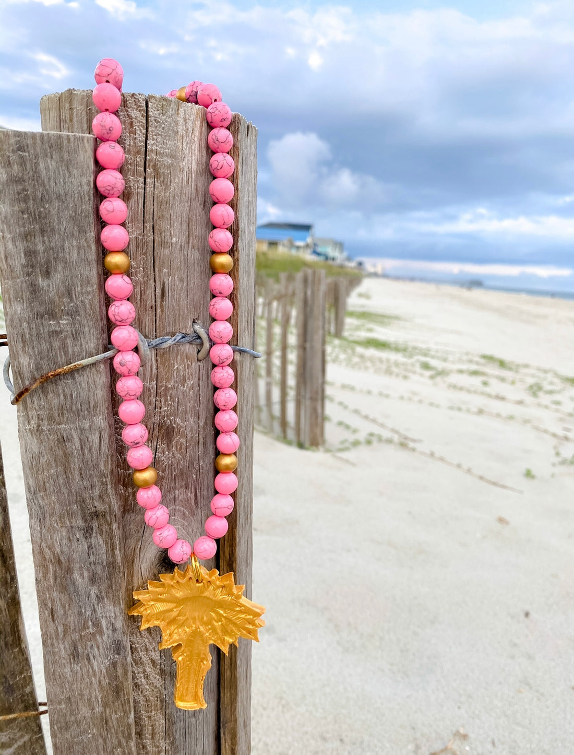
Measure how far the weathered wooden post near (310, 360) and the wooden fence slat near (284, 351) are from each other. Give it in m.
0.20 meters
What's the distance to the weathered wooden post near (310, 360) from the camera position, in m?
3.49 meters
Given 5 meters, is the wooden fence slat near (284, 351) nearer the camera than that?
yep
Tell me how far into the scene pixel (201, 107) sits, measured from the camera. Give it in m.
1.35 meters
Compute the depth of pixel (54, 550) in camera coordinates. Give it in m.
1.38 meters
Which one is less deep in the scene, pixel (530, 621) or pixel (40, 220)?
pixel (40, 220)
